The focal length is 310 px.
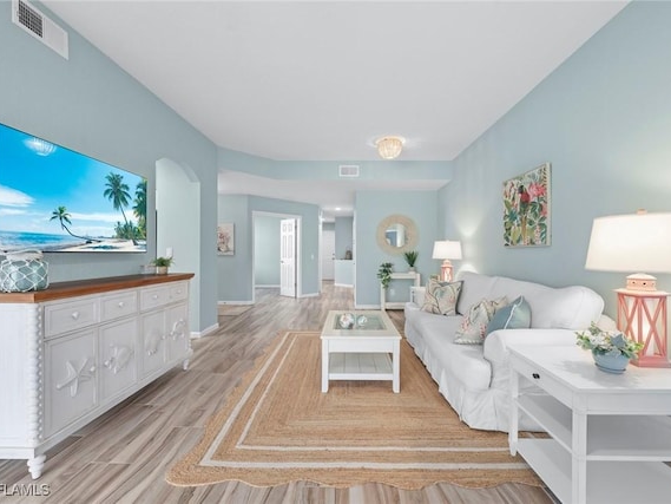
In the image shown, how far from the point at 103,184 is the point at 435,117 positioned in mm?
3228

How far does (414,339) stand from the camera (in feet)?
11.5

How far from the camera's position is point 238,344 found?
391 centimetres

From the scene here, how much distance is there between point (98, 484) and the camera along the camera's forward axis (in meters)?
1.61

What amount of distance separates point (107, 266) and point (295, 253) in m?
5.39

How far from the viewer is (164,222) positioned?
4.25 meters

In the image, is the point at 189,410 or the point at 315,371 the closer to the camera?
the point at 189,410

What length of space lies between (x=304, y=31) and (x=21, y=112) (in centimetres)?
180

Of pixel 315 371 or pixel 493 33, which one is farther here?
pixel 315 371

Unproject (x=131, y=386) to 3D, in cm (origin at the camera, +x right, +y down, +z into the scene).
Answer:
(-145, 96, 225)

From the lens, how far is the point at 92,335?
1913 millimetres

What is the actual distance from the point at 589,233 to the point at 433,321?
1.48 meters

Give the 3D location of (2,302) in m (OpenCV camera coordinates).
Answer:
(-1.60, 0.24, 1.54)

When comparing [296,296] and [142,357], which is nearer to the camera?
[142,357]

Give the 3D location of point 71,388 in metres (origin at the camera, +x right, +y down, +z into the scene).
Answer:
(-1.46, 0.76, 1.77)

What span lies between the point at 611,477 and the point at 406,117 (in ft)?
10.9

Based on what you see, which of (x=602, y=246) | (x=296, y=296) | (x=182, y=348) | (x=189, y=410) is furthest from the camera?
(x=296, y=296)

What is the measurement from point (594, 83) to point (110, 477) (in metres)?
3.83

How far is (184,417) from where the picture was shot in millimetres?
2232

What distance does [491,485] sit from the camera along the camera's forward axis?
1.54m

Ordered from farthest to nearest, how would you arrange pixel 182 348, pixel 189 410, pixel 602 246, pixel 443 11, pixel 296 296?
pixel 296 296
pixel 182 348
pixel 189 410
pixel 443 11
pixel 602 246

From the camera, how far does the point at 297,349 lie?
369 cm

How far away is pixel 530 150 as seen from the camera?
9.46ft
